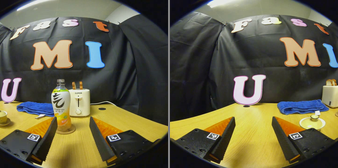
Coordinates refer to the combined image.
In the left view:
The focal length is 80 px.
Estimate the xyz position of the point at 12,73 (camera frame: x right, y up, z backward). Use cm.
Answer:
(-83.0, 14.7, -56.3)

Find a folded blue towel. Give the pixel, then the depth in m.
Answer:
[35,108], 0.399 m

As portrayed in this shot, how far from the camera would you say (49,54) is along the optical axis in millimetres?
577

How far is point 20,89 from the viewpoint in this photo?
0.591 meters

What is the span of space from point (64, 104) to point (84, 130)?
0.532ft

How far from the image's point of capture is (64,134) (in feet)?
0.687

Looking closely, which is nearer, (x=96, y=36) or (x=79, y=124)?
(x=79, y=124)

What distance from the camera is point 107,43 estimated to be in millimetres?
696

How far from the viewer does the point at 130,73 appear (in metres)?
0.712

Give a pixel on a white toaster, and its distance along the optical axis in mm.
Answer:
(79, 102), 387 mm

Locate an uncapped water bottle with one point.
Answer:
(61, 107)

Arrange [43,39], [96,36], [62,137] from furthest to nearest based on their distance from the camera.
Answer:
[96,36] > [43,39] > [62,137]

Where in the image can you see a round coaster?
(70, 131)

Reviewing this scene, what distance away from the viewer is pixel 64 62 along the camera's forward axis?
62.3 centimetres

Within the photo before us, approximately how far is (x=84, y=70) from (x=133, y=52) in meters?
0.686

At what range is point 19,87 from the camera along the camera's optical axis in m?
0.588

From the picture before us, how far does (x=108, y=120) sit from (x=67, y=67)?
557mm

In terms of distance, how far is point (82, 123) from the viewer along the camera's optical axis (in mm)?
318

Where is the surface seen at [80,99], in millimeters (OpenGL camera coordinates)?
(-17, -93, -385)

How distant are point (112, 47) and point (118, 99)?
0.640 metres

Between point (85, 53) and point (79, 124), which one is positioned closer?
point (79, 124)
